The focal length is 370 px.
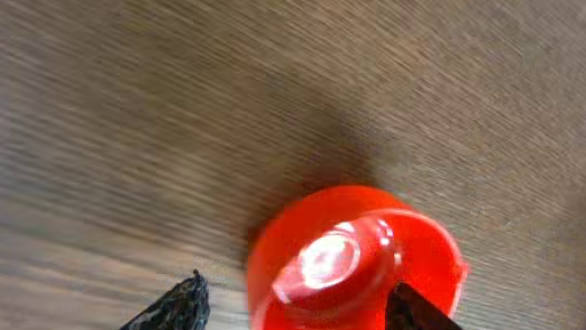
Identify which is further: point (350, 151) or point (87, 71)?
point (350, 151)

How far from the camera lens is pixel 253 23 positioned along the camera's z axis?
0.109 metres

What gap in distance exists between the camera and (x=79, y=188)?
102 mm

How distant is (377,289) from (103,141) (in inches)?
3.68

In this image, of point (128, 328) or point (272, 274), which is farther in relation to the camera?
point (272, 274)

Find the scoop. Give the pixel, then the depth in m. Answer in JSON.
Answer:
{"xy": [350, 266], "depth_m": 0.118}

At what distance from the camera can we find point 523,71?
134 millimetres

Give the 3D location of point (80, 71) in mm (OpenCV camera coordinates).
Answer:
(-56, -25, 99)

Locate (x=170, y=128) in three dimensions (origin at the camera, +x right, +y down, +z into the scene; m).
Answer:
(-0.035, -0.010, 0.106)

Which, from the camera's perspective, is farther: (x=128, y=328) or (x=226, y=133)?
(x=226, y=133)

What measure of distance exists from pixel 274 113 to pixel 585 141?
0.129 m

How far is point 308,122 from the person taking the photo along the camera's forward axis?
116 mm

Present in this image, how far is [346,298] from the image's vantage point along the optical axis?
119 mm

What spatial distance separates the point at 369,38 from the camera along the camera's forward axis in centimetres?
11.8

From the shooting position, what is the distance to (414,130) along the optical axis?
0.126 m

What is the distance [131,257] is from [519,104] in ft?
0.469

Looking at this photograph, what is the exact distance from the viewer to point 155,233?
0.109 meters

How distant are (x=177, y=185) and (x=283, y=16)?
0.059 m
